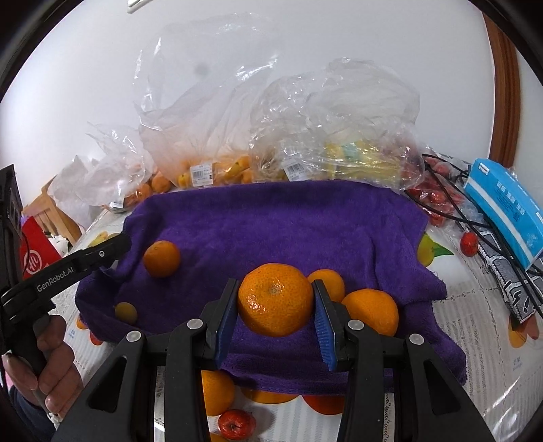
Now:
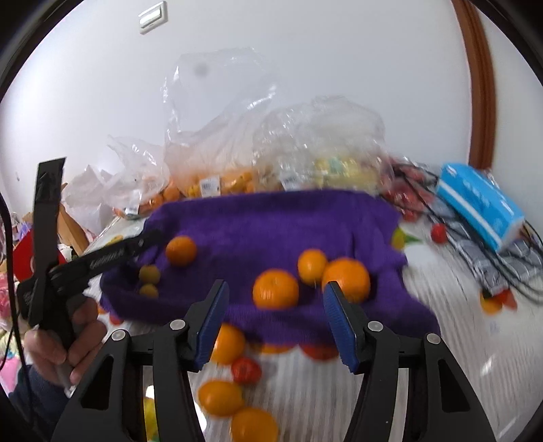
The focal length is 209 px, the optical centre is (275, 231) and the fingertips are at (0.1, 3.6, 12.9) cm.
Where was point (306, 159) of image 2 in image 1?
[316, 143]
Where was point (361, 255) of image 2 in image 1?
[384, 270]
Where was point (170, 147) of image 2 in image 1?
[145, 131]
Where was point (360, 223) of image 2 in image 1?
[383, 227]
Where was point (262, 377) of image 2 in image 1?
[255, 430]
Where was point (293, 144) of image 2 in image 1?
[301, 124]
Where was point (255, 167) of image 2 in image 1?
[254, 151]
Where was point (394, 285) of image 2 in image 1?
[424, 316]
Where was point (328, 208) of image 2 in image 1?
[343, 206]
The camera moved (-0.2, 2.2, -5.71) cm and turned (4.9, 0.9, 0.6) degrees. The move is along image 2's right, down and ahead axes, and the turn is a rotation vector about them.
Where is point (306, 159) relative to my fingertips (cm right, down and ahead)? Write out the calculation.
Same point in image 1: (316, 143)
Lens distortion: small
Corrected for the turn = (316, 143) rotated by (-4.9, -0.9, -0.6) degrees = (311, 163)
Parallax in x = 311 − 306 = 5 px, too small to triangulate
Depth ≈ 29.8 cm
Right of the camera ≈ 4.7 cm
Down from the camera ≈ -10.7 cm
From the fingertips = (right, down, depth) − fingertips = (4.7, -10.7, 29.8) − (0.1, 3.6, 12.9) = (4.6, -14.3, 16.9) cm
Between the fingers? no
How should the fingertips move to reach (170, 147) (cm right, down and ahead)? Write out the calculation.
Same point in image 1: (145, 131)
Lens distortion: too large to triangulate
Depth ≈ 22.1 cm
Right of the camera ≈ -13.1 cm
Down from the camera ≈ -10.5 cm
From the fingertips = (right, down, depth) − fingertips = (-13.1, -10.5, 22.1) − (0.1, 3.6, 12.9) = (-13.2, -14.1, 9.2) cm
Between the fingers? no
